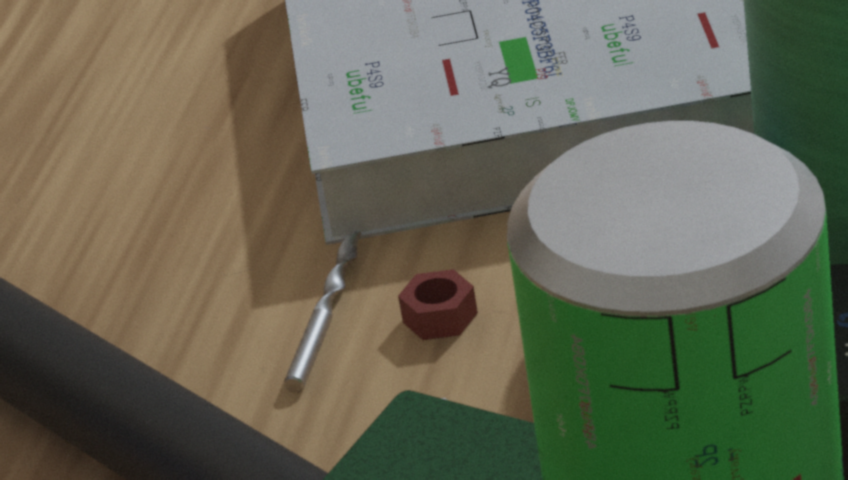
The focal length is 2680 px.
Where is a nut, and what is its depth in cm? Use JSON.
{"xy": [438, 304], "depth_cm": 64.1}
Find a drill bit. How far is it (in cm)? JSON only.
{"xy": [320, 317], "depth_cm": 64.9}
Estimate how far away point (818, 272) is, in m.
0.439
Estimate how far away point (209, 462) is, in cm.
58.0
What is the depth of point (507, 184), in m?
0.681
